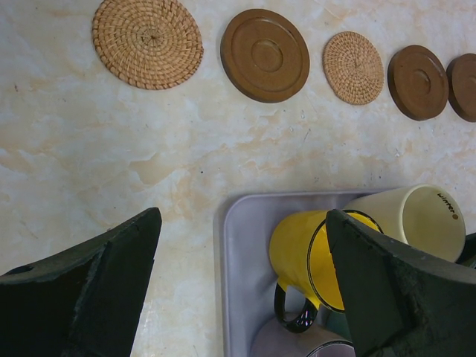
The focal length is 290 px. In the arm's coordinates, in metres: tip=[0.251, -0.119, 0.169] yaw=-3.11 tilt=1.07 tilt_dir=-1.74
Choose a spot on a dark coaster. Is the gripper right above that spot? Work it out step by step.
Dark coaster: pixel (417, 76)
Where the gripper would land: (192, 221)
Error right in the image ≈ 0.319 m
Error up in the image ≈ 0.210 m
Image right, in the arm's axes = (cos(yaw), sin(yaw)) = (cos(-3.11), sin(-3.11)) = (-1.000, -0.032)
Image up, in the arm's axes = (-sin(yaw), cos(yaw)) = (0.032, -1.000)
Move = error right · image right + error up · image up = 0.319 · (-1.000, -0.032) + 0.210 · (0.032, -1.000) = (-0.312, -0.220) m
Target = tip + move = (0.251, -0.119) + (-0.312, -0.220) = (-0.061, -0.339) m
Distance to move = √((-0.312)² + (-0.220)²) = 0.382 m
Lined up (within 0.02 m)? 0.382 ≥ 0.02, so no
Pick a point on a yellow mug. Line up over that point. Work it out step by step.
Yellow mug: pixel (300, 253)
Where the gripper would land: (192, 221)
Error right in the image ≈ 0.083 m
Error up in the image ≈ -0.029 m
Image right, in the arm's axes = (cos(yaw), sin(yaw)) = (cos(-3.11), sin(-3.11)) = (-1.000, -0.032)
Image up, in the arm's axes = (-sin(yaw), cos(yaw)) = (0.032, -1.000)
Move = error right · image right + error up · image up = 0.083 · (-1.000, -0.032) + (-0.029) · (0.032, -1.000) = (-0.084, 0.026) m
Target = tip + move = (0.251, -0.119) + (-0.084, 0.026) = (0.167, -0.093) m
Distance to move = √((-0.084)² + 0.026²) = 0.088 m
Lined up already (within 0.02 m)? 0.088 ≥ 0.02, so no
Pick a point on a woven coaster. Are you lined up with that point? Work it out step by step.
Woven coaster: pixel (146, 40)
Where the gripper would land: (192, 221)
Error right in the image ≈ -0.054 m
Error up in the image ≈ 0.180 m
Image right, in the arm's axes = (cos(yaw), sin(yaw)) = (cos(-3.11), sin(-3.11)) = (-1.000, -0.032)
Image up, in the arm's axes = (-sin(yaw), cos(yaw)) = (0.032, -1.000)
Move = error right · image right + error up · image up = -0.054 · (-1.000, -0.032) + 0.180 · (0.032, -1.000) = (0.060, -0.178) m
Target = tip + move = (0.251, -0.119) + (0.060, -0.178) = (0.311, -0.297) m
Distance to move = √(0.060² + (-0.178)²) = 0.188 m
Lined up (within 0.02 m)? 0.188 ≥ 0.02, so no
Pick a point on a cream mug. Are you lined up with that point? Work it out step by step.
Cream mug: pixel (420, 216)
Where the gripper would land: (192, 221)
Error right in the image ≈ 0.244 m
Error up in the image ≈ 0.006 m
Image right, in the arm's axes = (cos(yaw), sin(yaw)) = (cos(-3.11), sin(-3.11)) = (-1.000, -0.032)
Image up, in the arm's axes = (-sin(yaw), cos(yaw)) = (0.032, -1.000)
Move = error right · image right + error up · image up = 0.244 · (-1.000, -0.032) + 0.006 · (0.032, -1.000) = (-0.244, -0.014) m
Target = tip + move = (0.251, -0.119) + (-0.244, -0.014) = (0.007, -0.133) m
Distance to move = √((-0.244)² + (-0.014)²) = 0.244 m
Lined up (within 0.02 m)? 0.244 ≥ 0.02, so no
